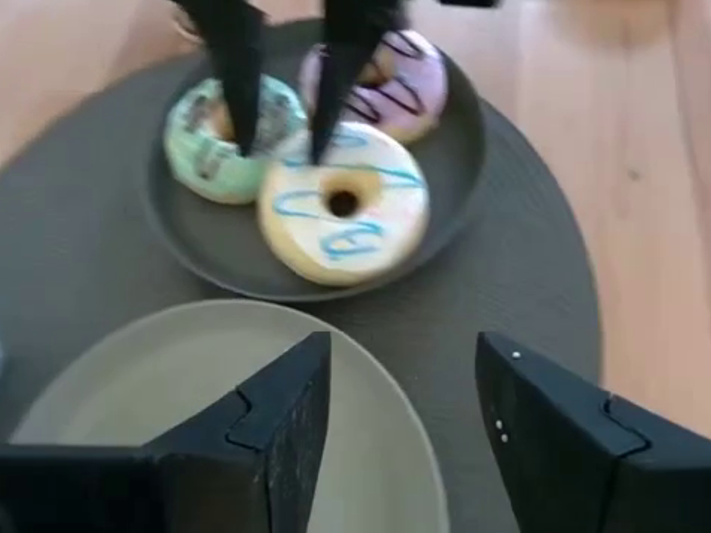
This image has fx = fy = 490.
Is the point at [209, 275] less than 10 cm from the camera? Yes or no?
no

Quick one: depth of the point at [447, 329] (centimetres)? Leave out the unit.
24.8

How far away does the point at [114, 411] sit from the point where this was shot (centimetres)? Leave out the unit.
23.3

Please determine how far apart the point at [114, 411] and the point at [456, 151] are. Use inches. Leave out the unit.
9.1

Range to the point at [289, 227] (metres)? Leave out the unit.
0.240

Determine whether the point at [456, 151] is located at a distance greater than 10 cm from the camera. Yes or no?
yes

